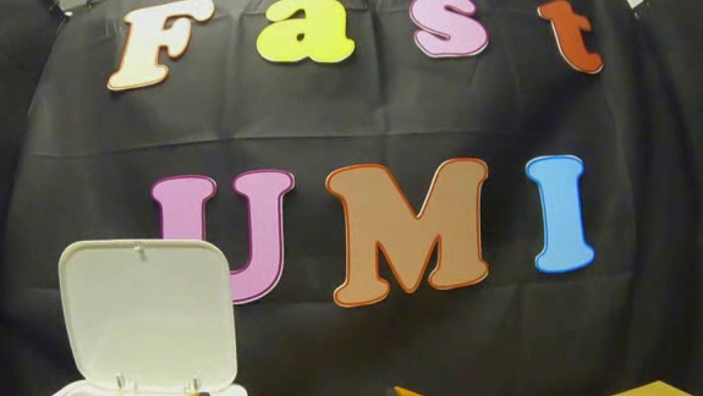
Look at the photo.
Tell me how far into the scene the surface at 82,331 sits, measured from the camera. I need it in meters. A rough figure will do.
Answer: 0.32 meters, roughly.
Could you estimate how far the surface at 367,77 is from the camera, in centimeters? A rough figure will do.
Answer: The camera is 81 centimeters from the surface at 367,77.
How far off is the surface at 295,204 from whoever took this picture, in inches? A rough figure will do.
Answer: About 30 inches from the camera.
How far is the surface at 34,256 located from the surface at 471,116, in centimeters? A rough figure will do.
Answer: Roughly 107 centimeters in a straight line.
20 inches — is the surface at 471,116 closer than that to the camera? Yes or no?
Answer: no
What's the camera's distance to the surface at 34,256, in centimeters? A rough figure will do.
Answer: Maybe 69 centimeters.
